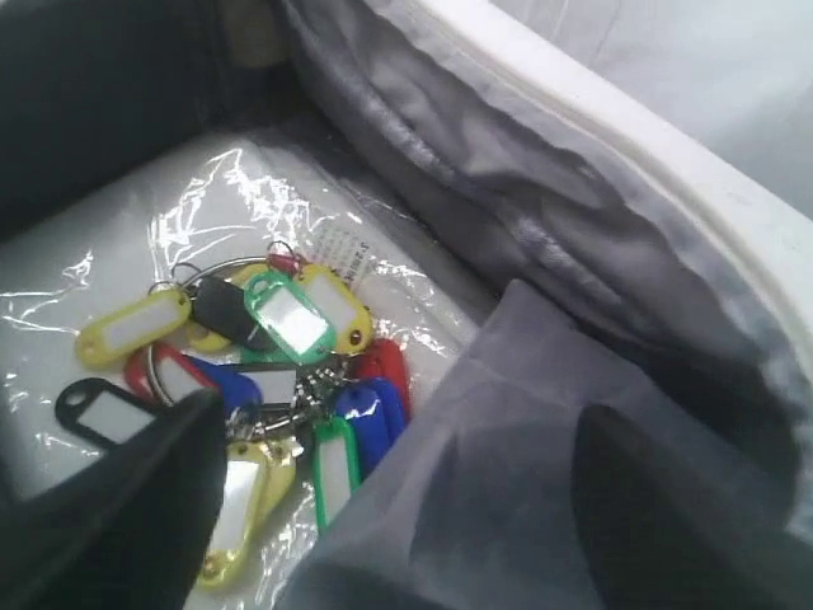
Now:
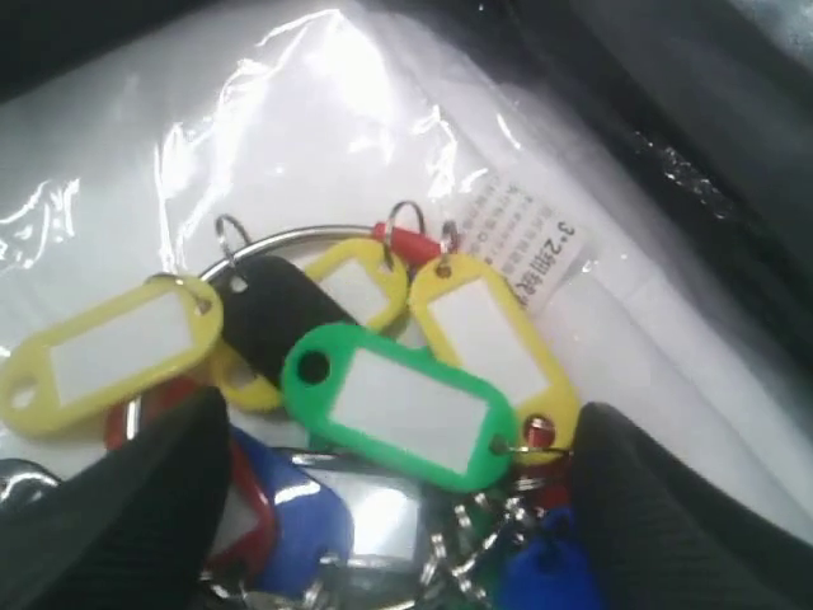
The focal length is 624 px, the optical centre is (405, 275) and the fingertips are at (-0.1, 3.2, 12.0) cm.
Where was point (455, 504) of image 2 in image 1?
[308, 375]
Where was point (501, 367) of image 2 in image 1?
[337, 316]
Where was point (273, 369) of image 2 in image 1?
[220, 328]
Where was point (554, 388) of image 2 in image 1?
[362, 323]
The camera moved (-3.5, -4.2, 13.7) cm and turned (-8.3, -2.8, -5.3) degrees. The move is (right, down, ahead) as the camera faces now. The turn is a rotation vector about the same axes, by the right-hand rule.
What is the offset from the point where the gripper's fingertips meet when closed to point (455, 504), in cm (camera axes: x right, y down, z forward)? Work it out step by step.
In image 1: (308, 375)
Lens distortion: small
Corrected for the turn = (308, 375) rotated by (8.3, 2.8, 5.3) degrees = (335, 276)
Parallax in y = 276 − 504 = -228 px
Pixels from centre = 276 − 275 = 1 px
Depth = (focal length × move down − pixels from centre × move ahead) ÷ parallax = (624 × (-4.2) − 1 × 13.7) ÷ (-228) = (-2620.8 − 13.7) ÷ (-228) = -2634.5 ÷ (-228) = 11.6 cm
Right of the camera = (x − centre x) × depth ÷ focal length = (455 − 405) × 11.6 ÷ 624 = 0.9 cm
Down from the camera = (y − centre y) × depth ÷ focal length = (504 − 275) × 11.6 ÷ 624 = 4.3 cm
Offset = (right, down, depth) − fingertips = (0.9, 4.3, 11.6) − (-0.1, 3.2, 12.0) = (1.0, 1.1, -0.4) cm
Between the fingers? yes
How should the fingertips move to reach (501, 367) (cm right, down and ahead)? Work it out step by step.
In image 1: (337, 316)
Lens distortion: small
Corrected for the turn = (337, 316) rotated by (8.3, 2.8, 5.3) degrees = (368, 221)
Parallax in y = 221 − 367 = -146 px
Pixels from centre = 221 − 275 = -54 px
Depth = (focal length × move down − pixels from centre × move ahead) ÷ parallax = (624 × (-4.2) − (-54) × 13.7) ÷ (-146) = (-2620.8 − (-739.8)) ÷ (-146) = -1881 ÷ (-146) = 12.9 cm
Right of the camera = (x − centre x) × depth ÷ focal length = (501 − 405) × 12.9 ÷ 624 = 2.0 cm
Down from the camera = (y − centre y) × depth ÷ focal length = (367 − 275) × 12.9 ÷ 624 = 1.9 cm
Offset = (right, down, depth) − fingertips = (2.0, 1.9, 12.9) − (-0.1, 3.2, 12.0) = (2.1, -1.3, 0.9) cm
Between the fingers? maybe
